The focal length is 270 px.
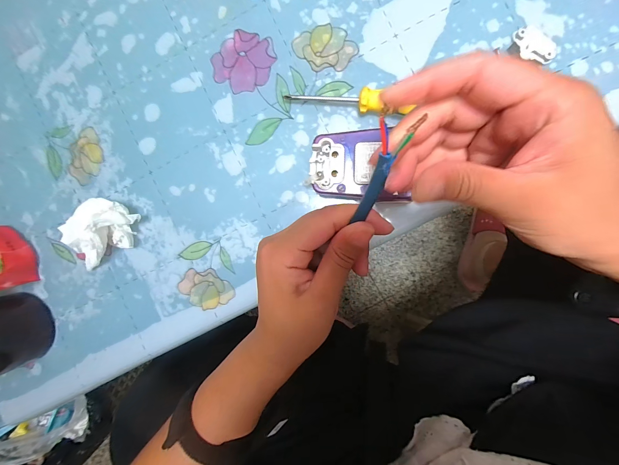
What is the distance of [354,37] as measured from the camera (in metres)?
0.27

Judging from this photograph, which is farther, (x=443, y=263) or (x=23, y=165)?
(x=443, y=263)

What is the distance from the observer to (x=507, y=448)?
284 millimetres

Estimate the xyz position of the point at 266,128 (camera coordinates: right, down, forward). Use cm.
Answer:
(-4.4, -10.7, 28.0)

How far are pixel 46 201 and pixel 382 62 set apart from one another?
40.1cm

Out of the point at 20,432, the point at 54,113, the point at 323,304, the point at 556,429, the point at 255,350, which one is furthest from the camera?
the point at 20,432

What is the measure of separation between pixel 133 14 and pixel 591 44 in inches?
17.69

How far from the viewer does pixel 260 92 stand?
281 mm

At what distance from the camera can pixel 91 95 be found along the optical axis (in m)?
0.31

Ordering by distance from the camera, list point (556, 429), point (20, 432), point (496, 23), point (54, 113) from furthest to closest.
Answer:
point (20, 432) > point (54, 113) > point (556, 429) > point (496, 23)

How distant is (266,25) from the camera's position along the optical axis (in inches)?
10.92

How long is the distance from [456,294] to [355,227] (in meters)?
0.66

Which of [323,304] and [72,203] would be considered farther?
[72,203]

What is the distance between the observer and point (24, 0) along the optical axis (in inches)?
12.40

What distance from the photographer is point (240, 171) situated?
286 mm

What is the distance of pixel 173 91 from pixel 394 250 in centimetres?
58.5

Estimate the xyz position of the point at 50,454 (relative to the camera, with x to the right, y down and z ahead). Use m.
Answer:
(-0.544, 0.465, 0.573)

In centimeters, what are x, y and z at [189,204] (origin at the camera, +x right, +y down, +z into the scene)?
(-12.9, -3.0, 29.4)

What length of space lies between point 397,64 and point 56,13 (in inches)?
15.15

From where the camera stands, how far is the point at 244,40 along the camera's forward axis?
28.1 cm

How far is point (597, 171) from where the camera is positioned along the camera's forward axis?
118 mm

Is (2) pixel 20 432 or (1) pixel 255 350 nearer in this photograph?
(1) pixel 255 350

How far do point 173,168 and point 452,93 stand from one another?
273 millimetres
